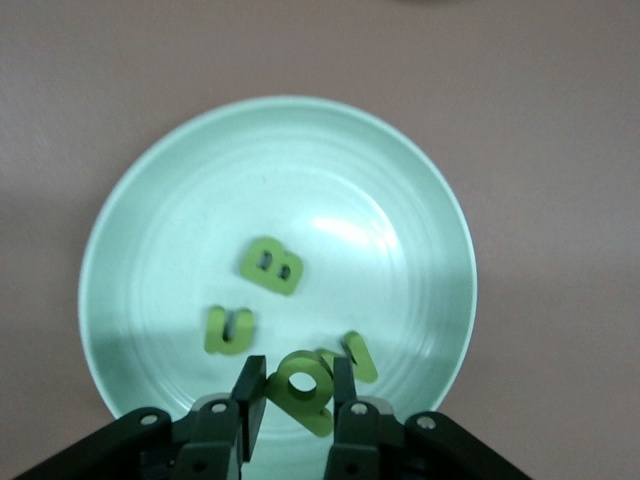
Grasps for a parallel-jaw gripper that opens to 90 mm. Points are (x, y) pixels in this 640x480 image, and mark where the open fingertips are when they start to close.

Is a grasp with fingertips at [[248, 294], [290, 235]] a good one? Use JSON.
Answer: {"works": true}

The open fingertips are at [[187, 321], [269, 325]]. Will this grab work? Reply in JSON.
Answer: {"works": true}

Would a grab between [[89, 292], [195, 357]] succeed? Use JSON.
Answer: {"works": false, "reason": "misses"}

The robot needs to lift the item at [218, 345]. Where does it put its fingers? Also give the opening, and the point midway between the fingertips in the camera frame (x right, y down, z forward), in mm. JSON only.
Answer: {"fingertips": [[183, 329], [272, 328]], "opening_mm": 46, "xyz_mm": [-49, 44, 202]}

